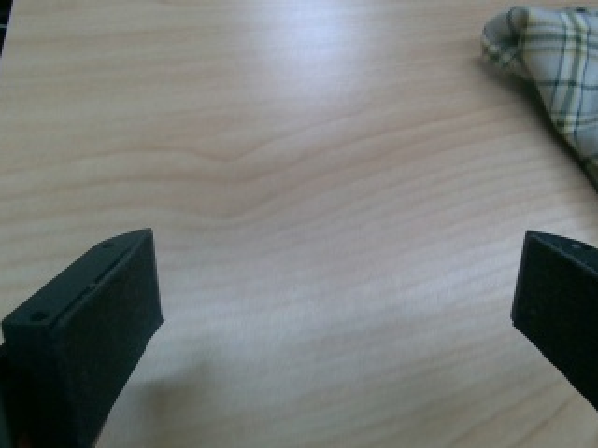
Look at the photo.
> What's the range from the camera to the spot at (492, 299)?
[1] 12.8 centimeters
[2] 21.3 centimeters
1
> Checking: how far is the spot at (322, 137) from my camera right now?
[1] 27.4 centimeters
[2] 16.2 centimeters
2
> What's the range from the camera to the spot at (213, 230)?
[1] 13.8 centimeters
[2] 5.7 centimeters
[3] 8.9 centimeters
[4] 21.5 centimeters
1
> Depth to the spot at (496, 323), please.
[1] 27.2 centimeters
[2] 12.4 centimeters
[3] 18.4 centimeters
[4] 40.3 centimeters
2
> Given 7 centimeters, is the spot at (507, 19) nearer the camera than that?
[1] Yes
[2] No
2
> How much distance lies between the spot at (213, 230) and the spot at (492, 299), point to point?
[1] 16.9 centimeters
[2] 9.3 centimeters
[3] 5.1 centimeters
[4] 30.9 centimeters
2
